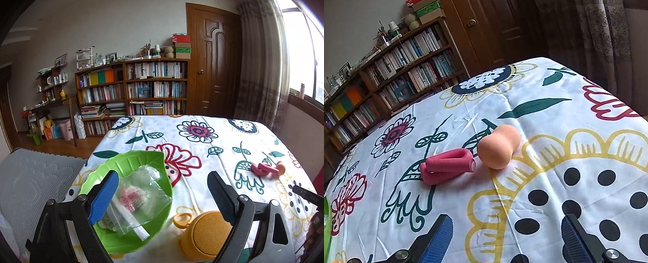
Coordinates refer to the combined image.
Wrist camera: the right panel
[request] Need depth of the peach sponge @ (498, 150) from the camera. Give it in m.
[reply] approx. 0.186m
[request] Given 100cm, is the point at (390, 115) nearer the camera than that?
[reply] no
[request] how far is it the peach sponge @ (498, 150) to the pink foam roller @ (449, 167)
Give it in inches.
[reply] approx. 2.3in
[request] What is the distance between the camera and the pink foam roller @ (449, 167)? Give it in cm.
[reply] approx. 20.3cm
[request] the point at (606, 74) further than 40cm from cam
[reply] yes
